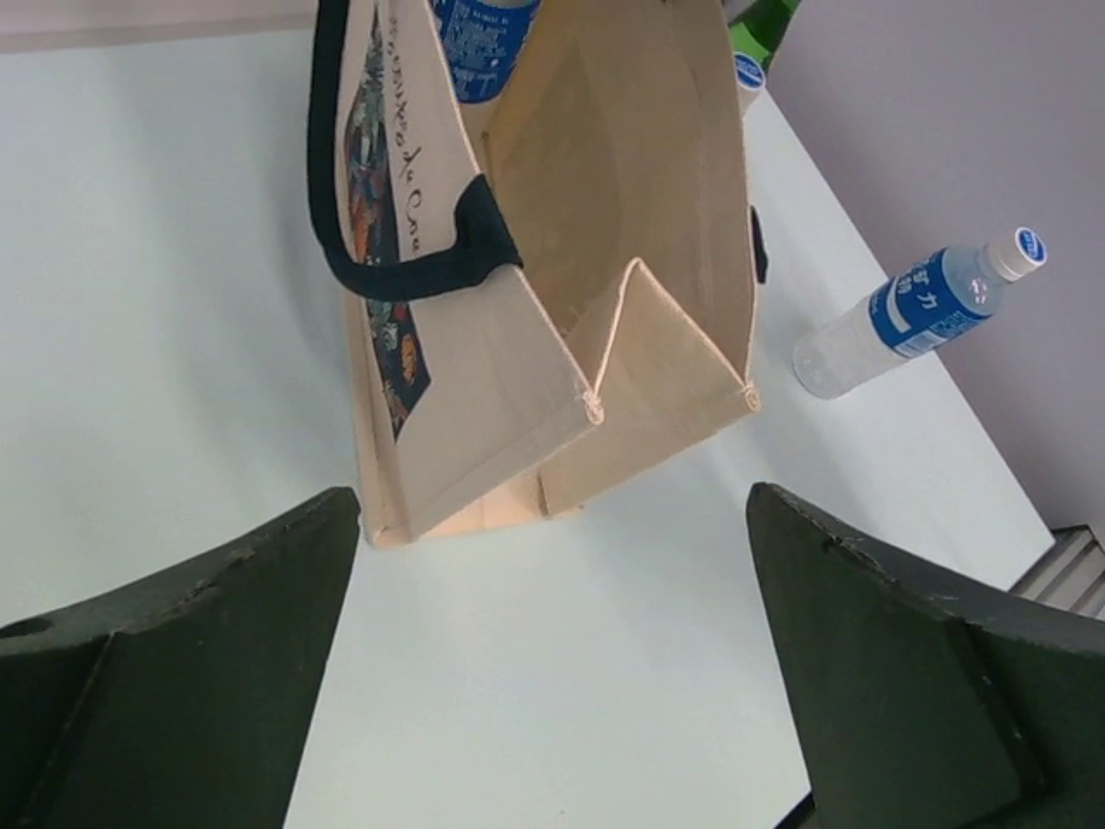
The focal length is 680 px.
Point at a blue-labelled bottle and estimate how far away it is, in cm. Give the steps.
Pixel: (950, 292)
Opposite edges: (802, 381), (1039, 239)
Apparent span = √((1039 - 802)² + (381 - 239)²) = 276 px
Actual span ≈ 20.8 cm
Depth = focal length · actual span / apparent span = 680 · 20.8 / 276 = 51.2 cm
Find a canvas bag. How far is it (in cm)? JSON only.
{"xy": [520, 387], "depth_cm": 25.4}
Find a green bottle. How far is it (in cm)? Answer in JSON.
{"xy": [757, 30], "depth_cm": 55.7}
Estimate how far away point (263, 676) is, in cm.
10.3
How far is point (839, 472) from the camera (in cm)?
59.9
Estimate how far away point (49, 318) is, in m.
0.40
